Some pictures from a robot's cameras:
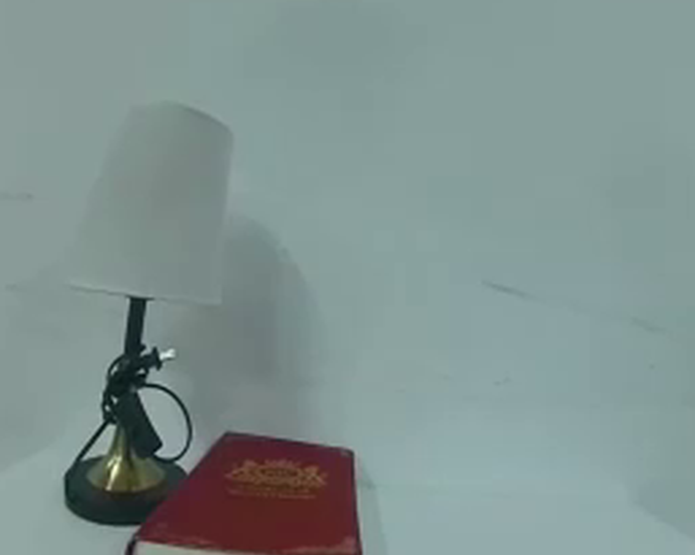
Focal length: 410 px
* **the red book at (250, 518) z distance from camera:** 12.3 in
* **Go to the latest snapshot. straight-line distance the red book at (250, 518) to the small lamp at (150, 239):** 9.7 in
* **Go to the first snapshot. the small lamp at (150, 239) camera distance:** 14.7 in
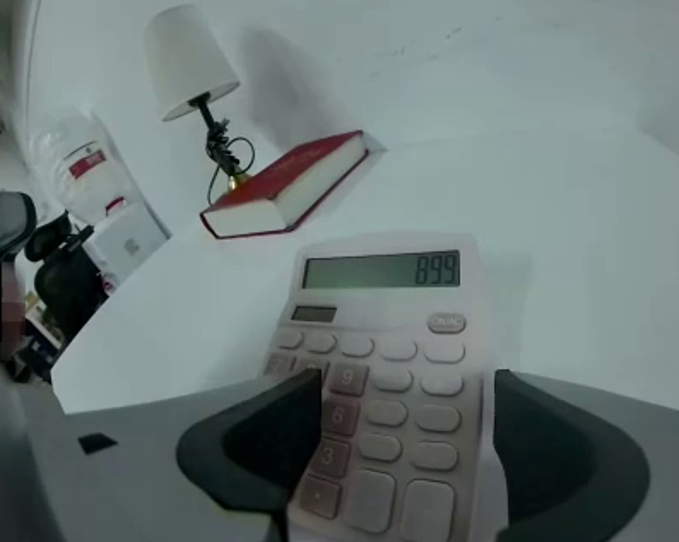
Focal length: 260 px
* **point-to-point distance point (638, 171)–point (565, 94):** 7.1 in
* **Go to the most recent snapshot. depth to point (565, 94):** 9.0 in
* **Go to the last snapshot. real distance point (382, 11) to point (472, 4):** 5.5 in
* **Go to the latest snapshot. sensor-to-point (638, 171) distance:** 5.6 in
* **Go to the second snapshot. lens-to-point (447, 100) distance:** 13.1 in
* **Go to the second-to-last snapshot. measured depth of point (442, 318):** 21.1 in
